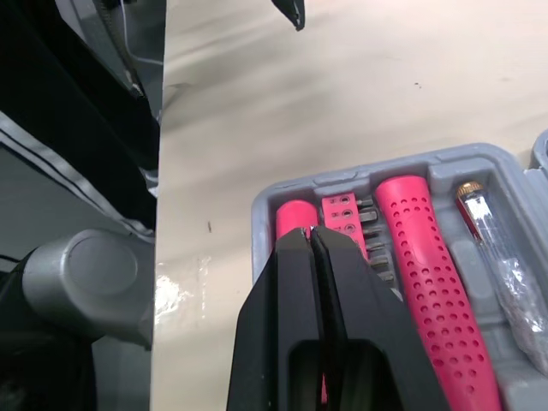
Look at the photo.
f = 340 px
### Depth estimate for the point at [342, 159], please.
The point at [342, 159] sits about 0.19 meters away.

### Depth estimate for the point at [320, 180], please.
The point at [320, 180] sits about 0.16 meters away.

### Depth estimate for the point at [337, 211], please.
The point at [337, 211] sits about 0.15 meters away.

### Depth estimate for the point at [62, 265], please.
The point at [62, 265] sits about 0.27 meters away.

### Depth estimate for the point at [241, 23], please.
The point at [241, 23] sits about 0.31 meters away.

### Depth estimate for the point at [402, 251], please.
The point at [402, 251] sits about 0.14 meters away.

